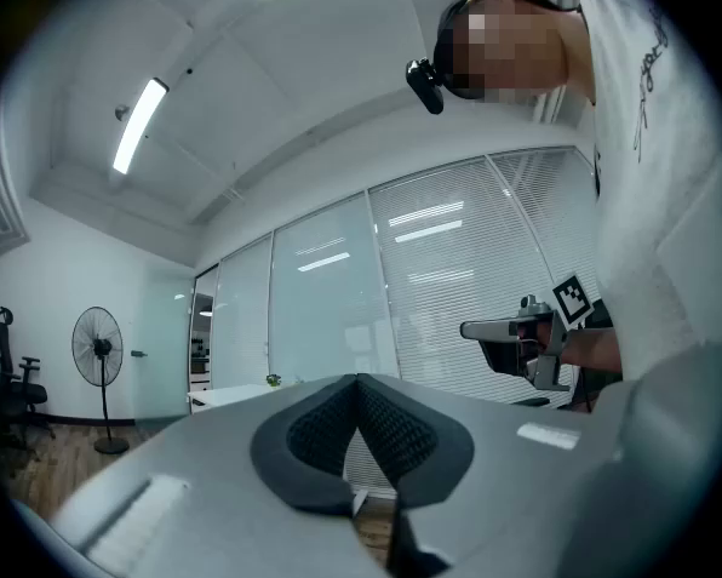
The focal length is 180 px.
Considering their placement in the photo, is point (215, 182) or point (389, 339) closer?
point (389, 339)

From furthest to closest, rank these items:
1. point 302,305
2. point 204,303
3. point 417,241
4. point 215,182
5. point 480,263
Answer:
point 204,303 > point 215,182 > point 302,305 > point 417,241 > point 480,263

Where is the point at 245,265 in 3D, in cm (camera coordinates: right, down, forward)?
(-135.3, -26.5, 191.5)

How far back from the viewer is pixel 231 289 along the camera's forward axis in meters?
1.92

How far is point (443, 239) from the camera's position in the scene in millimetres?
1148

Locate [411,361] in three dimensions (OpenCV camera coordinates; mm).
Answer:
(302, 439, 1042)

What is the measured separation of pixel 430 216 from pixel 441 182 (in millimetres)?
346

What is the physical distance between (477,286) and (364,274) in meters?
0.76

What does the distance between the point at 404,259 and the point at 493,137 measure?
1.47m

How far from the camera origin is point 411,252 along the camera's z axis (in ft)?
3.99

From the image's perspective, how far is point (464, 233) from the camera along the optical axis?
3.612 ft

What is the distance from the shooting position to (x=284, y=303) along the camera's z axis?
152.9 cm

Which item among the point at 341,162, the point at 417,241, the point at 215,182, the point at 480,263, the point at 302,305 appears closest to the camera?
the point at 480,263

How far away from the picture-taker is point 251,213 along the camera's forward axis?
6.957 feet

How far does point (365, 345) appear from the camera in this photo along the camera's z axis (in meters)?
1.18

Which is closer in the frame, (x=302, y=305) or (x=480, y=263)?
(x=480, y=263)

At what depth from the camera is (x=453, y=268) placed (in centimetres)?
108.0

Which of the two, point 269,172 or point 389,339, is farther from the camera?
point 269,172

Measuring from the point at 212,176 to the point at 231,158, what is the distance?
17.49 inches

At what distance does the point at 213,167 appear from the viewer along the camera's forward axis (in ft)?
5.89

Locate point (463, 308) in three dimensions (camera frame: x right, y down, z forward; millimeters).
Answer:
(608, 117, 1005)

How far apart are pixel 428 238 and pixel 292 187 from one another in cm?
169.3

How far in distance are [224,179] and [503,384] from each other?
3.60m
